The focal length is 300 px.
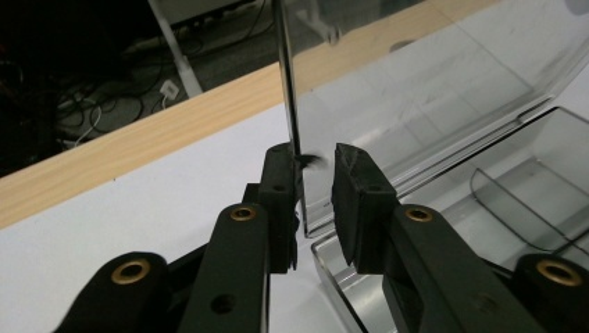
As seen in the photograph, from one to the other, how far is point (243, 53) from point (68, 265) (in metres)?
1.52

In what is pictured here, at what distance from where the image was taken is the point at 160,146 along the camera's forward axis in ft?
1.01

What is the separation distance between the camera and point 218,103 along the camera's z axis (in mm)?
342

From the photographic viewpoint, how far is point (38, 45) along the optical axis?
1285mm

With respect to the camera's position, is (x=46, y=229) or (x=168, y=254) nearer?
(x=168, y=254)

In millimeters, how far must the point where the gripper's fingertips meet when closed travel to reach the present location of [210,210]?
141

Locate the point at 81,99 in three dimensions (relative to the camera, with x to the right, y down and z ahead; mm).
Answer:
(-1045, -331, 1464)

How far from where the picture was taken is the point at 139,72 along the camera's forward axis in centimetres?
155.3

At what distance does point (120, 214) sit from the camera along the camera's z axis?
236 millimetres

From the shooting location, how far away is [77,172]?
300mm

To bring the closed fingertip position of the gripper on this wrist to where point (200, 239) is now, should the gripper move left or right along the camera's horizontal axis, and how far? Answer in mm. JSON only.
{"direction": "left", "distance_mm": 77}

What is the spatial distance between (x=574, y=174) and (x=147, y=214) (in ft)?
1.00

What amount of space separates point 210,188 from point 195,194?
0.043 ft

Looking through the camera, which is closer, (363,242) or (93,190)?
(363,242)

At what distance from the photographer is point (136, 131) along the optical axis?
328 millimetres

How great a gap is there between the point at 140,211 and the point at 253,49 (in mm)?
1513

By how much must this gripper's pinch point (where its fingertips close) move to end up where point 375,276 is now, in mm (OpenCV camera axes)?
(39, 64, 70)

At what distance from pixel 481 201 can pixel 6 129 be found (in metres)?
1.52

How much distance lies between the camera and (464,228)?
0.19 metres

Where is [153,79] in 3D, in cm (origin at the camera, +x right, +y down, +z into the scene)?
(-70.3, -43.4, 149.5)

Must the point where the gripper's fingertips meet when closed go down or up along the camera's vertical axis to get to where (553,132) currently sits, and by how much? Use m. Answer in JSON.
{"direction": "up", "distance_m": 0.024}

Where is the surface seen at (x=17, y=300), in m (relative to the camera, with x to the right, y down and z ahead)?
(-0.186, 0.090, 0.202)

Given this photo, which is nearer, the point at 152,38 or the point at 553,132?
the point at 553,132

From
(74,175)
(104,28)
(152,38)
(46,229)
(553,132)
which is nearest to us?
(553,132)

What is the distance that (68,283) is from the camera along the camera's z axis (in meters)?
0.20

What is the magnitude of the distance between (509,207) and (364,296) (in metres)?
0.10

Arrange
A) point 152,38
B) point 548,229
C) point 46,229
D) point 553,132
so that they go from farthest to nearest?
point 152,38 > point 46,229 > point 553,132 > point 548,229
